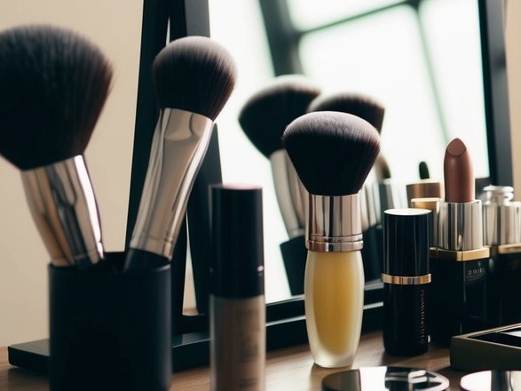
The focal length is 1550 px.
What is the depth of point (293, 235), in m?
0.858
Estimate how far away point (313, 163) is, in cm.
75.0
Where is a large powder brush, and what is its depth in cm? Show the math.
Location: (42, 125)
Edges: (16, 27), (81, 266)
Apparent size = √((81 − 16)² + (266 − 27)²) = 248 px
True size ≈ 10.7 cm
Depth = focal length × true size / apparent size = 1550 × 10.7 / 248 = 66.9 cm
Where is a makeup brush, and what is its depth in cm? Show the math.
Location: (333, 226)
Edges: (330, 112), (335, 366)
Apparent size = √((335 − 330)² + (366 − 112)²) = 254 px
True size ≈ 12.5 cm
Depth = focal length × true size / apparent size = 1550 × 12.5 / 254 = 76.3 cm
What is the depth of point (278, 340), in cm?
83.3
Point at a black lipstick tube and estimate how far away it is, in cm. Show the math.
Location: (405, 280)
Edges: (404, 355), (407, 209)
Apparent size = √((407 − 404)² + (355 − 209)²) = 146 px
True size ≈ 7.6 cm
Depth = focal length × true size / apparent size = 1550 × 7.6 / 146 = 80.7 cm
